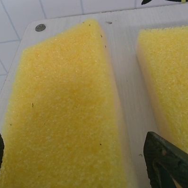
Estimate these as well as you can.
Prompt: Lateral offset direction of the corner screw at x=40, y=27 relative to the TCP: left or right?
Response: Hmm, left.

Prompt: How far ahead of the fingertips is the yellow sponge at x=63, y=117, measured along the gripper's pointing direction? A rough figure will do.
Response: About 2 centimeters.

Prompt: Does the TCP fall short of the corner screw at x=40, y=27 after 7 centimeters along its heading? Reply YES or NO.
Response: YES

